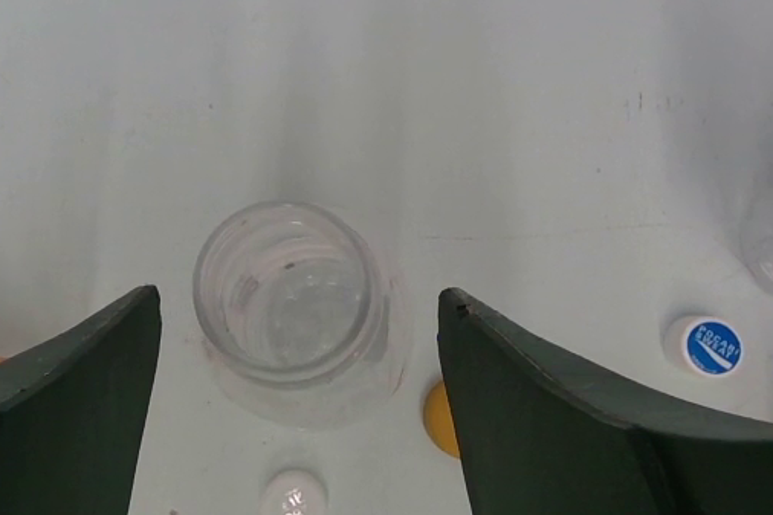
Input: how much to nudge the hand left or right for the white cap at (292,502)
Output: 0.3 centimeters to the left
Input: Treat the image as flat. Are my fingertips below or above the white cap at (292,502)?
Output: Above
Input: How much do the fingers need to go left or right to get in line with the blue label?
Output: 19.9 centimeters to the right
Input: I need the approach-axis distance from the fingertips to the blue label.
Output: Roughly 5.6 centimeters
